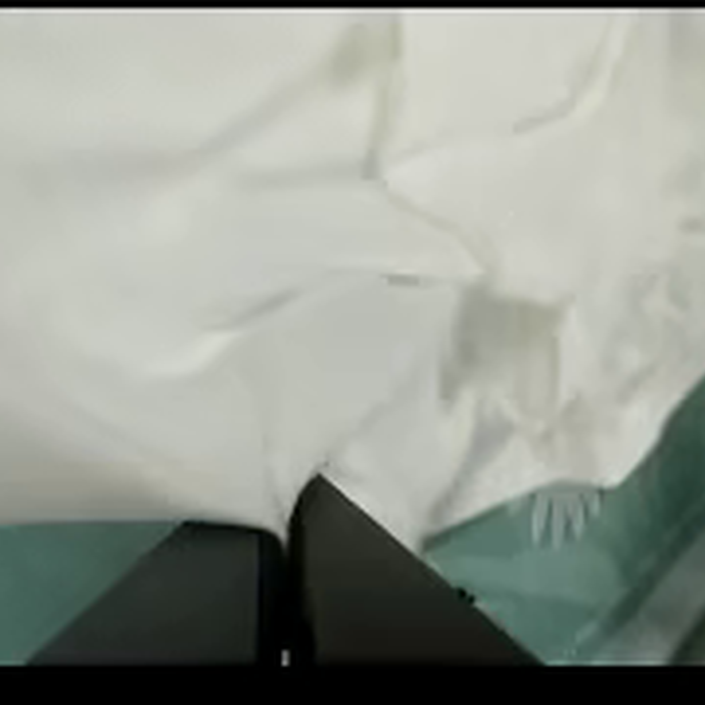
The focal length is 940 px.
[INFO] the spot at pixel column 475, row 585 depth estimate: 18 in.
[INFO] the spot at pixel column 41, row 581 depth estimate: 11 in.
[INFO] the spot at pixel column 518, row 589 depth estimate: 19 in.
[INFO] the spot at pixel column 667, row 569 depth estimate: 23 in.
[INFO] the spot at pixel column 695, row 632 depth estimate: 24 in.
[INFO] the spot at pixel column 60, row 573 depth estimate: 12 in.
